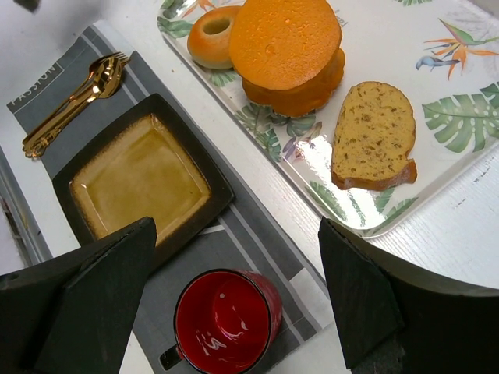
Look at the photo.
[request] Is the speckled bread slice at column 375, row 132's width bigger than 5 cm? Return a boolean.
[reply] True
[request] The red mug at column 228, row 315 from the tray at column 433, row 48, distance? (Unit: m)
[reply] That's roughly 0.383 m.
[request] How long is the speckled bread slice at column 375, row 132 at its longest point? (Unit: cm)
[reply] Approximately 11.8 cm.
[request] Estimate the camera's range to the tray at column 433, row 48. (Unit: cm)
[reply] Depth: 34.9 cm.
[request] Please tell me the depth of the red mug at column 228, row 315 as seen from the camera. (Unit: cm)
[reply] The red mug at column 228, row 315 sits about 33.3 cm away.
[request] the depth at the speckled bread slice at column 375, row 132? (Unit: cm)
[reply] 32.0 cm or so.
